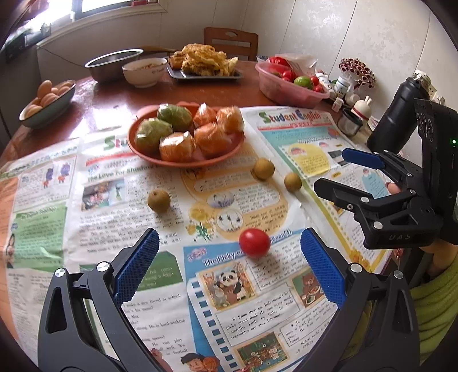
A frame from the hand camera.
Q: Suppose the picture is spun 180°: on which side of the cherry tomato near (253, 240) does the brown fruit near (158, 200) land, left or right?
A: right
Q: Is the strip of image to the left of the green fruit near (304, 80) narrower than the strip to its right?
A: no
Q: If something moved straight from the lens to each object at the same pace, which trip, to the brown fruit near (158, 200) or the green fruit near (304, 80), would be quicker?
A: the brown fruit
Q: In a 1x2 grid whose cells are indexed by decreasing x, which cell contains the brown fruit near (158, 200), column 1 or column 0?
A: column 1
